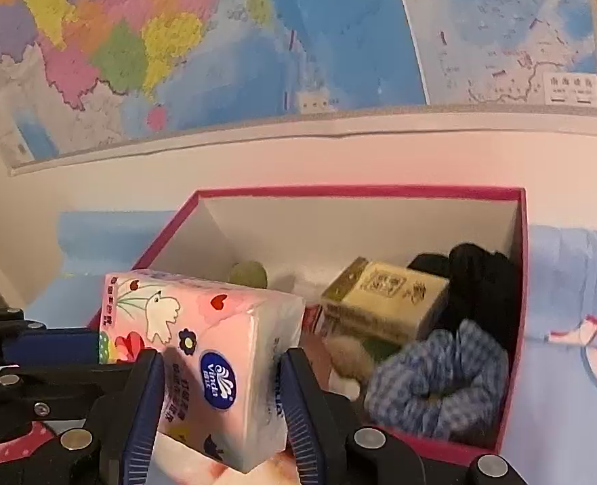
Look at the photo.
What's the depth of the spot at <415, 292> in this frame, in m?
I'd estimate 0.261 m.

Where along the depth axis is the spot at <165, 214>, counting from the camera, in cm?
Depth: 48.4 cm.

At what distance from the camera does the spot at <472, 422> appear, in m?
It's about 0.173 m away.

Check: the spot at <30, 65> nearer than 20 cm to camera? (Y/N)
N

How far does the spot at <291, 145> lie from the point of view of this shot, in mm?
Its depth is about 359 mm.

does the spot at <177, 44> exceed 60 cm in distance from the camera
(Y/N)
N

